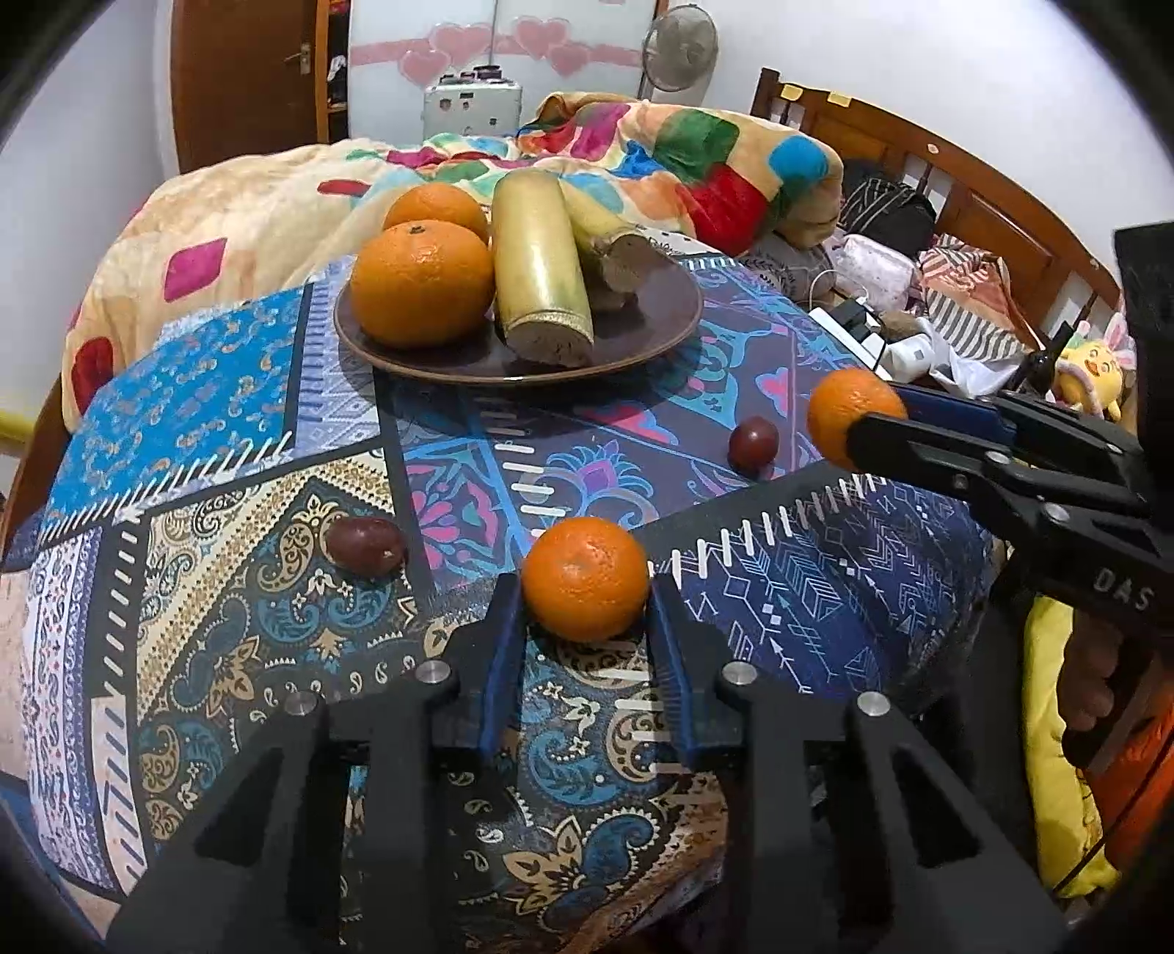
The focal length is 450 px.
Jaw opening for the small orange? About 32 mm
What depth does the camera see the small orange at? About 107 mm
